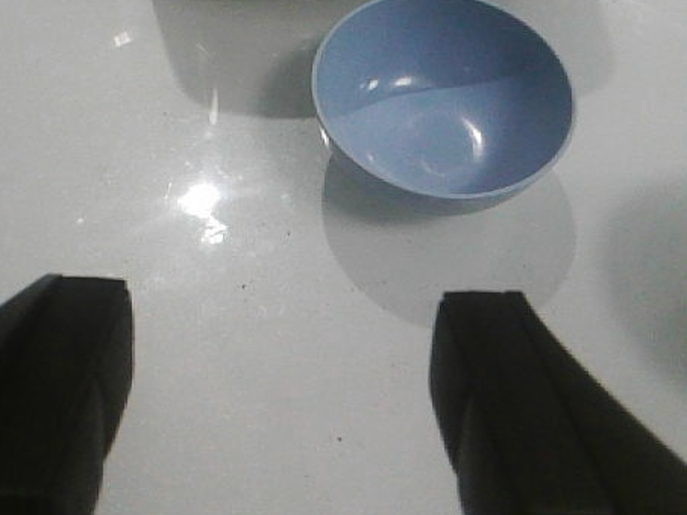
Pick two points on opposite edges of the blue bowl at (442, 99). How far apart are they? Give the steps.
Physical span ~ 13.2 cm
Edge pixels: (315, 63), (570, 130)
Span in the image = sqrt((570 - 315)**2 + (130 - 63)**2) = 264 px
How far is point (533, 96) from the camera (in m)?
0.41
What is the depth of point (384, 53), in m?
0.43
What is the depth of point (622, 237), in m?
0.40
